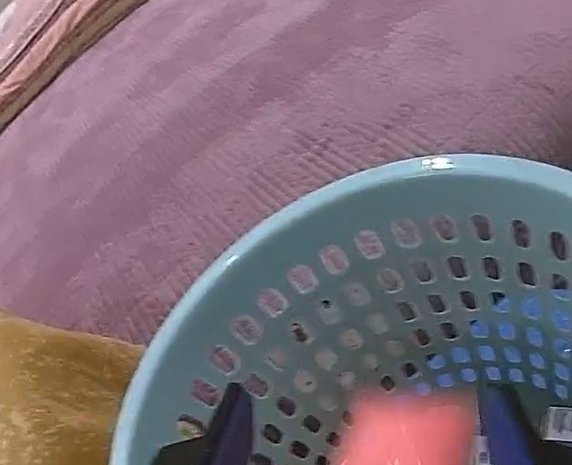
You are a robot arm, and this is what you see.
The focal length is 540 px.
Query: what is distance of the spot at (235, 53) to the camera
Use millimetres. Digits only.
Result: 864
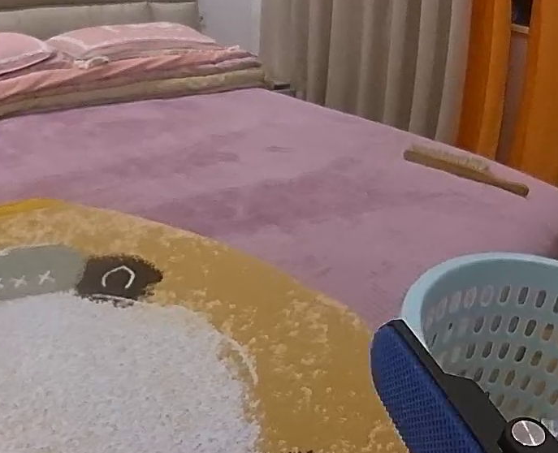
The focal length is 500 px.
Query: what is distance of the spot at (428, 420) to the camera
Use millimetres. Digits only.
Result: 92
